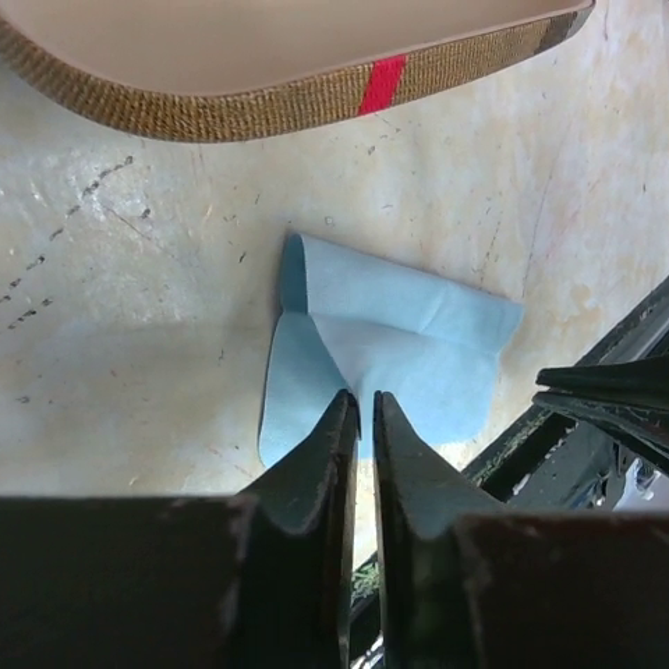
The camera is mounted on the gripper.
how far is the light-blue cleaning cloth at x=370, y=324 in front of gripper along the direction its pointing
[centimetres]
4.0 cm.
